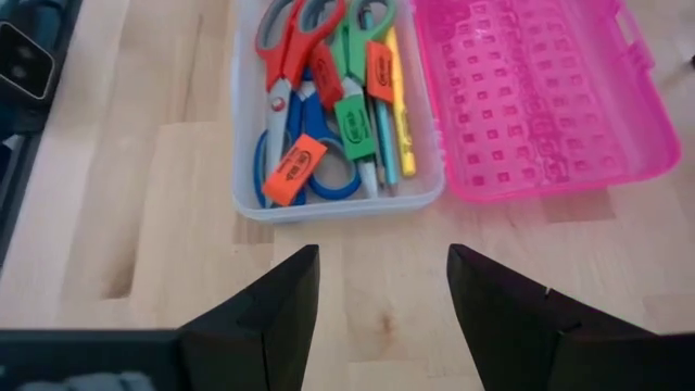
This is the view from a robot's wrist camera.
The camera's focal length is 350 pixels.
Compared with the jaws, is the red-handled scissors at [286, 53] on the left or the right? Left
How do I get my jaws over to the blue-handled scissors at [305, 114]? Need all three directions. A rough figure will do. Left 2 inches, up 1 inch, forward 7 inches
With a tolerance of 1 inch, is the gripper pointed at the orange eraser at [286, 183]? No
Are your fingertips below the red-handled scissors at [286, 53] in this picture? Yes
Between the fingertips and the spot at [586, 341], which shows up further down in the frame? The spot at [586, 341]
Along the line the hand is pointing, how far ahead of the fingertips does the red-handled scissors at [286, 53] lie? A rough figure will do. 8 inches
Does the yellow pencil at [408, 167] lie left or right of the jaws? Right
